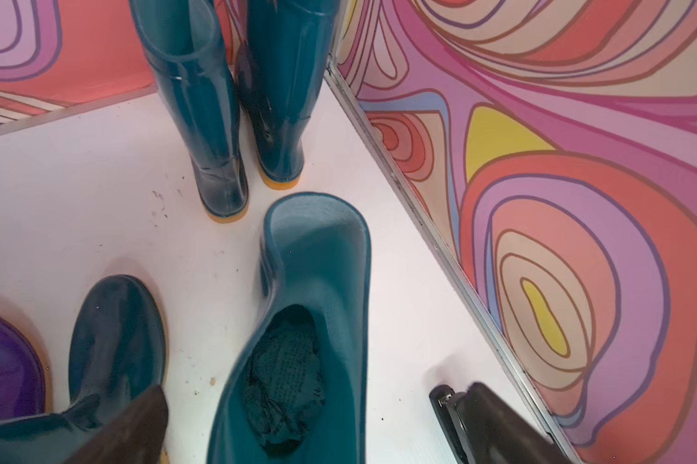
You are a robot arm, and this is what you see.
how far left or right do the fingers have to go to be in line with the teal boot near (124, 329)
Use cm. Round it. Leave out the unit. Count right as positive.
Answer:
-18
In this picture, how far from the camera is the teal boot near (124, 329) (cm)? Round it. Leave out the unit.
Answer:
29
